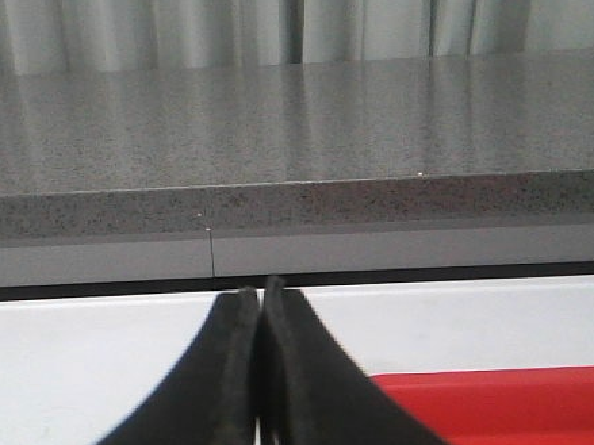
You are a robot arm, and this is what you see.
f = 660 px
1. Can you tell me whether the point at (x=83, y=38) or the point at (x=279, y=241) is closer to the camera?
point at (x=279, y=241)
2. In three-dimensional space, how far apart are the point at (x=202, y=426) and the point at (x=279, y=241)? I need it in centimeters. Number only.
49.1
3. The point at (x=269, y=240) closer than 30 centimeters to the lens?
No
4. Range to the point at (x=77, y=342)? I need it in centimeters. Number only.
50.6
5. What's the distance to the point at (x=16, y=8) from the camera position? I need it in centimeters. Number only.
105.7
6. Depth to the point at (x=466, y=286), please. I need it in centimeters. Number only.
57.5
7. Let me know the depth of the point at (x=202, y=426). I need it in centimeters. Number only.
7.6
